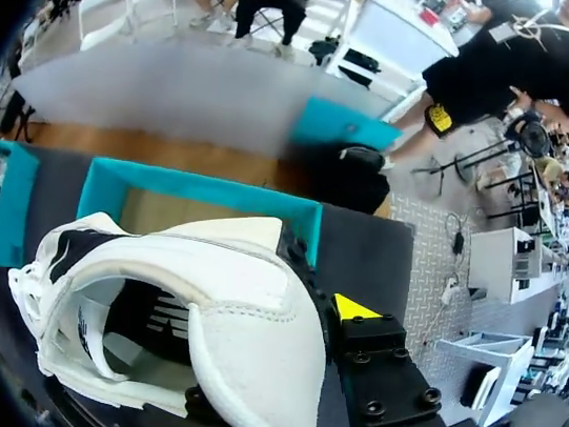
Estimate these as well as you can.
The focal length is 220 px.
1. How far away does the spot at pixel [358, 109] sit from the point where this was shot? Use cm.
71.8
2. How far away does the spot at pixel [454, 251] sit from the point where this was shot? Use cm.
148.5
3. Please give distance of the spot at pixel [350, 228] from the spot at pixel [454, 251]. Use cm.
169.6
4. Not the pixel distance, the real one: how far is the spot at pixel [214, 110] from the spot at pixel [462, 201]? Use cm.
216.5
5. Which of the spot at pixel [462, 201] or the spot at pixel [343, 212] is the shorter distance from the camera?
spot at pixel [343, 212]
6. What is the true 3D distance from the spot at pixel [343, 212] to the spot at pixel [358, 109]? Use cm.
47.7
